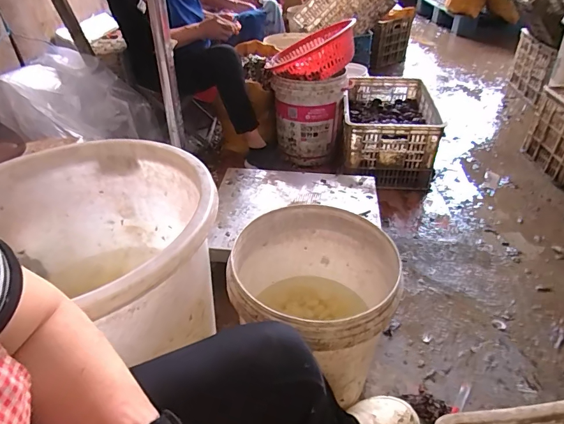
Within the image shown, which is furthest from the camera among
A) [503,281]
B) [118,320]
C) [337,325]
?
[503,281]

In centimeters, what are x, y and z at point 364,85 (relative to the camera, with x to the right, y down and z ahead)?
(38.9, -59.6, 183.0)

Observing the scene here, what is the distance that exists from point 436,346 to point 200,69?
1253 mm

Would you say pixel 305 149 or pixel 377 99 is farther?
pixel 377 99

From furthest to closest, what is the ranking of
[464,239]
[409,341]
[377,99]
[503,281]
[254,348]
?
1. [377,99]
2. [464,239]
3. [503,281]
4. [409,341]
5. [254,348]

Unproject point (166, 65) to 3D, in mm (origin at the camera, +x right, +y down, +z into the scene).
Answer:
(-292, -371, 986)

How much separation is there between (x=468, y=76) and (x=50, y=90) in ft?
7.963

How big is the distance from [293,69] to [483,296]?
1014mm

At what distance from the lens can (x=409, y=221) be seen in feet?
4.583

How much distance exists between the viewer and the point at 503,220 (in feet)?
4.605

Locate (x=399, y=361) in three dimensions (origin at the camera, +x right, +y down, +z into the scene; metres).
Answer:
(0.286, 0.364, 0.949)

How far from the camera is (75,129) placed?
4.162 feet

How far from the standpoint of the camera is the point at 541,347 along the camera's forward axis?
986mm

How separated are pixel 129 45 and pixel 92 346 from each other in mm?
1432

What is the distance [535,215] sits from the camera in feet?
4.785

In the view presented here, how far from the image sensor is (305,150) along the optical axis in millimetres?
1670

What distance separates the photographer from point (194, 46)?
5.057ft

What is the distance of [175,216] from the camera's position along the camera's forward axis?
84.7 cm

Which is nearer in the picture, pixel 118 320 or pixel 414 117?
pixel 118 320

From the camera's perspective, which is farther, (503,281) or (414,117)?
(414,117)

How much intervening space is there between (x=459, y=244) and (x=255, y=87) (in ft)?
3.211

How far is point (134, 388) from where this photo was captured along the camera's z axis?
347 mm

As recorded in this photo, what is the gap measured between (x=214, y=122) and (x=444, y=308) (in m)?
1.482
